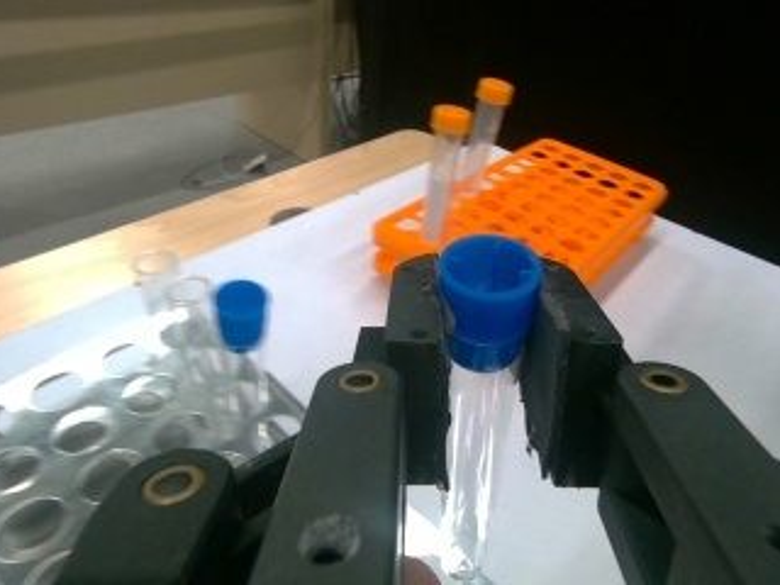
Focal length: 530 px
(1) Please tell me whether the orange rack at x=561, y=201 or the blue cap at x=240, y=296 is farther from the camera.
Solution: orange rack
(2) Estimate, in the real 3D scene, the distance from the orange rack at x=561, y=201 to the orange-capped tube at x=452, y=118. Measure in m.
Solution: 0.14
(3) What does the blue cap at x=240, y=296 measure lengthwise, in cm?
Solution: 2
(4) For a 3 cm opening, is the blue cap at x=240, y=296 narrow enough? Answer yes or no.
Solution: Yes.
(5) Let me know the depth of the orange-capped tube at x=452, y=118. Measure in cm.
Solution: 29
